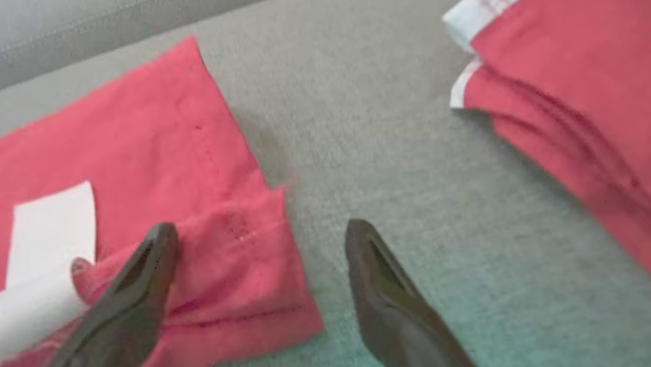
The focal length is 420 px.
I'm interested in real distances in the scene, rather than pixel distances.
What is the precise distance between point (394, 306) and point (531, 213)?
66mm

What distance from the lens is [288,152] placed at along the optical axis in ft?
0.51

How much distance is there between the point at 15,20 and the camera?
1.292ft

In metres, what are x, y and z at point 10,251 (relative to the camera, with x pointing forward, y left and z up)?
(0.112, 0.094, -0.020)

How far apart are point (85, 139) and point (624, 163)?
156mm

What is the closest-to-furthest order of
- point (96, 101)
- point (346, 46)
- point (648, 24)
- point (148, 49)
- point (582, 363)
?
point (582, 363) < point (648, 24) < point (96, 101) < point (346, 46) < point (148, 49)

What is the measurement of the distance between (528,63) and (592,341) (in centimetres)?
7.6

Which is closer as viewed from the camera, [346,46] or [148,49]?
[346,46]

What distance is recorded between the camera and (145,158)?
0.13m

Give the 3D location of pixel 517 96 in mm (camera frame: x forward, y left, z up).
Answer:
(134, -55, 25)

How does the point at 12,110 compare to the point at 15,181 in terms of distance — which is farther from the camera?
the point at 12,110

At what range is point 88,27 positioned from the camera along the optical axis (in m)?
0.39

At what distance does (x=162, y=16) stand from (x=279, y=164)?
0.34 meters

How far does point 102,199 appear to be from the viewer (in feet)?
0.41

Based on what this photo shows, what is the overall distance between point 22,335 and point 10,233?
48 mm

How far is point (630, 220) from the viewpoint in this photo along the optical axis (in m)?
0.12

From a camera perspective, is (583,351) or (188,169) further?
(188,169)

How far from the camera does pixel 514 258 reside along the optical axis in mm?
120

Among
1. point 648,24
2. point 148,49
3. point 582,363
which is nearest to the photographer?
point 582,363

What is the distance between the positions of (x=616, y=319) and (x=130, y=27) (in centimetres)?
43.9

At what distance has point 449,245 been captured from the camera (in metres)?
0.12

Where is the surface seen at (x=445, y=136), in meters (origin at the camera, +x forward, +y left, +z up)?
(0.153, -0.040, 0.016)

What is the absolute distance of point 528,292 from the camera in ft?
0.37
